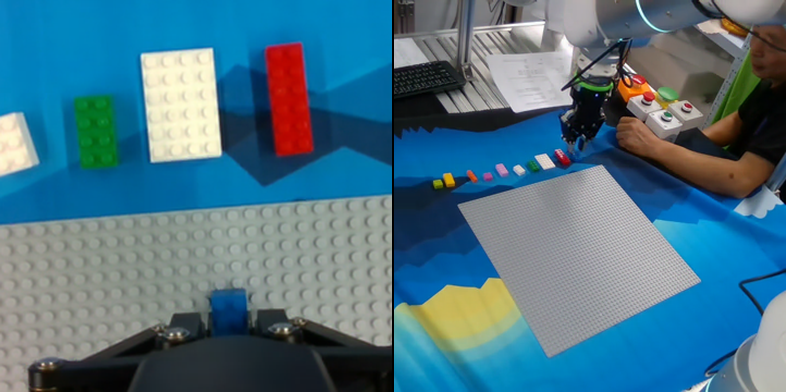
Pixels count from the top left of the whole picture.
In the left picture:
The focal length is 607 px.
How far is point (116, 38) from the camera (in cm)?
27.3
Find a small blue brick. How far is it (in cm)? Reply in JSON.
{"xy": [229, 306], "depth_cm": 27.2}
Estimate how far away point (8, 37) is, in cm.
27.2
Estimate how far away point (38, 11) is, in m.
0.271
